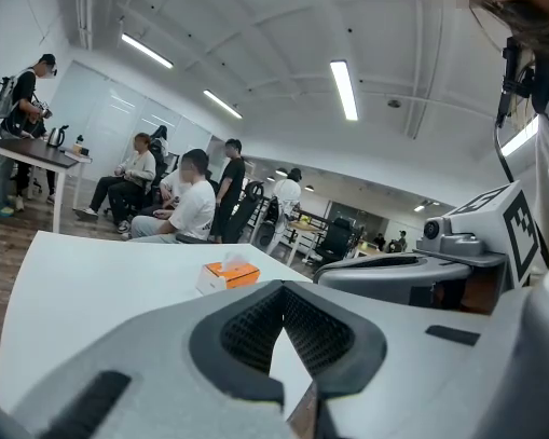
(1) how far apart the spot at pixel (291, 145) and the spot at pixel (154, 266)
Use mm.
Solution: About 4404 millimeters.
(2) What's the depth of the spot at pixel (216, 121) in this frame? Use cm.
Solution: 456.1 centimeters, roughly.
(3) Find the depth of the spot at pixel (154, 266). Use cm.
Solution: Roughly 41.0 centimeters.
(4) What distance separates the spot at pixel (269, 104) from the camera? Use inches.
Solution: 161.0 inches or so.
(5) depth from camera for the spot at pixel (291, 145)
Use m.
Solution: That's 4.150 meters.
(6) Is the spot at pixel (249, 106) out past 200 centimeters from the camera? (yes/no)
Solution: yes
